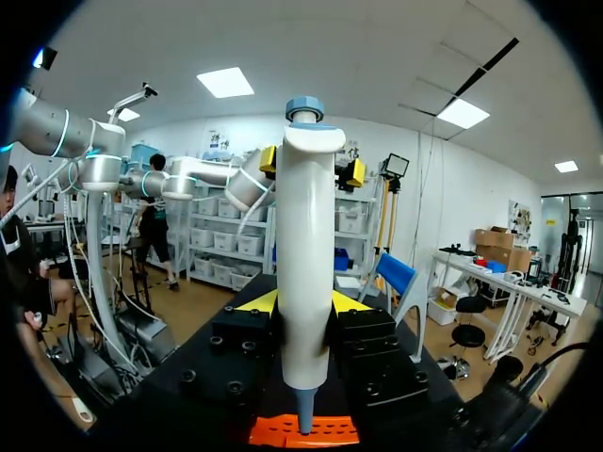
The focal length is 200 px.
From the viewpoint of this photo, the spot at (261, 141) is 2.774 m away.
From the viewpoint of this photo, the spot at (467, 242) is 2.557 m away.
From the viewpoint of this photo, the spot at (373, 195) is 2.255 m away.
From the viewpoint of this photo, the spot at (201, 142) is 2.839 m away.
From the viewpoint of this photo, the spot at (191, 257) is 2.569 m away.
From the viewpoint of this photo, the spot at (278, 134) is 2.753 m away.
